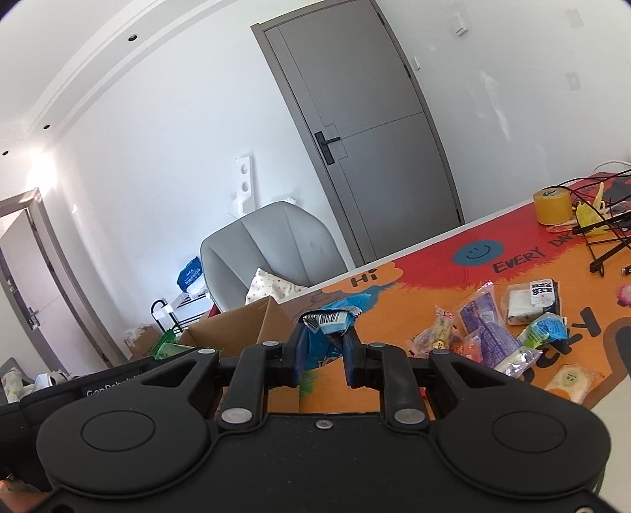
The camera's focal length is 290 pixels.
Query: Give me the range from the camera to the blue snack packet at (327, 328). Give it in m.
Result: approx. 0.131 meters
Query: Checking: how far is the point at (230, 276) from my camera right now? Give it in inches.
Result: approx. 36.8 inches
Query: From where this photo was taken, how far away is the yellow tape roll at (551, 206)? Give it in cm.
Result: approx. 39.8 centimeters
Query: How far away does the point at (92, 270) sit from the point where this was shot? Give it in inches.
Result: approx. 84.7 inches
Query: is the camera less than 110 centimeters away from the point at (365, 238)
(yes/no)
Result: no
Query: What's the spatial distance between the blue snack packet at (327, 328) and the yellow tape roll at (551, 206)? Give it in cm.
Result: approx. 49.5 centimeters
